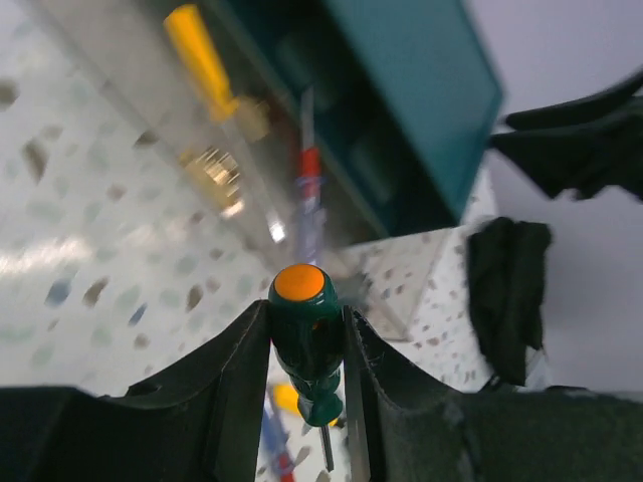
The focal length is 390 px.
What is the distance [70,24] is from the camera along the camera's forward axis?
0.290 metres

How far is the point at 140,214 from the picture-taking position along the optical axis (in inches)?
11.98

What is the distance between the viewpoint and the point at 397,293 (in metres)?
0.520

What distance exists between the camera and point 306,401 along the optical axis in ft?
0.539

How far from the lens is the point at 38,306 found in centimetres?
25.0

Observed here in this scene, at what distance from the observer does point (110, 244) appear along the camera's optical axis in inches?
11.24

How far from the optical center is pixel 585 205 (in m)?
0.739

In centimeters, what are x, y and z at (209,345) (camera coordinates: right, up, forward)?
(-3.0, -2.5, 9.8)

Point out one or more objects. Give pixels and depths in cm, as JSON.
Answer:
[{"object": "orange cap", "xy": [299, 283], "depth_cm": 13.5}]

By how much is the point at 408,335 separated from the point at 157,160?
1.218 feet

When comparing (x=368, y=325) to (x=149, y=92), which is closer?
(x=368, y=325)

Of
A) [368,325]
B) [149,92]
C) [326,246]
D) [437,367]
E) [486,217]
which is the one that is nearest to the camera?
[368,325]

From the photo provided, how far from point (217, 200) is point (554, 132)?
28.5 cm

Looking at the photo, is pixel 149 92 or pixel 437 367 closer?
pixel 149 92

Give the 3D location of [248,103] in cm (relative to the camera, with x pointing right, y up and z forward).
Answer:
(-6.7, 11.9, 33.2)

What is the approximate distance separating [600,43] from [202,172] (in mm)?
780

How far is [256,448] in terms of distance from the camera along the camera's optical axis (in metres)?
0.103

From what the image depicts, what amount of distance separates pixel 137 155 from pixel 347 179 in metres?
0.175
